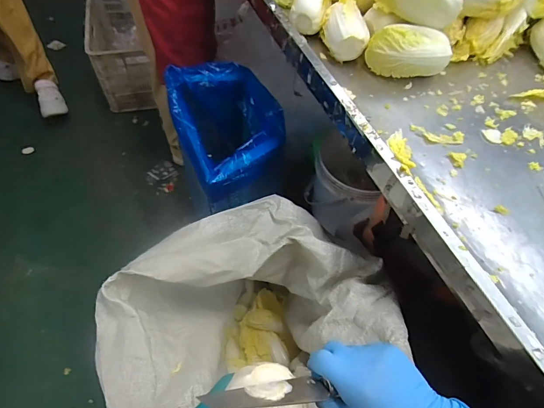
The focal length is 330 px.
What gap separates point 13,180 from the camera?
1.56 metres

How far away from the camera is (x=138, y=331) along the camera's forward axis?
0.54 meters

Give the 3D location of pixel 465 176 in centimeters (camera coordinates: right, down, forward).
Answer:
(29.4, -4.0, 52.1)

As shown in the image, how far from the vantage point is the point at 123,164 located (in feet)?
5.10

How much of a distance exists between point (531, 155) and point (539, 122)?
80mm

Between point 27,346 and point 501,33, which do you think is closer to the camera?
point 501,33

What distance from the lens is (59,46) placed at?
2179mm

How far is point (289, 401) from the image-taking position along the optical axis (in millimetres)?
250

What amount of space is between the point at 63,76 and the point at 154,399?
2.07m

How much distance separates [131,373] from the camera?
0.49 metres

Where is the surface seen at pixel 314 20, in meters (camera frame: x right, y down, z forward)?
(0.079, -0.349, 0.665)

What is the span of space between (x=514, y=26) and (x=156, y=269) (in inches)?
32.07

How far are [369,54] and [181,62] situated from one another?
0.71 m

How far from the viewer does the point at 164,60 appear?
1112mm

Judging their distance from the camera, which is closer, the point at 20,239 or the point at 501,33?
the point at 501,33

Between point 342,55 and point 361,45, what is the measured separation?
36mm

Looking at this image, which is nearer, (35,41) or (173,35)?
(173,35)

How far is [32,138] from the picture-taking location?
1682mm

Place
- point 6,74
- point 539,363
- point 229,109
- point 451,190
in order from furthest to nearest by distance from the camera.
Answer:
point 6,74
point 229,109
point 451,190
point 539,363

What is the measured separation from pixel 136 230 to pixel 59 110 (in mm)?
785

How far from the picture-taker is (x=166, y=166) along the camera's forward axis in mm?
1614

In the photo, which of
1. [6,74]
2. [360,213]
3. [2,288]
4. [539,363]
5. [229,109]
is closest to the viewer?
[539,363]

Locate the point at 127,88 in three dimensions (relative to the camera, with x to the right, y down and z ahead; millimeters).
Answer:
(-745, -585, 1724)
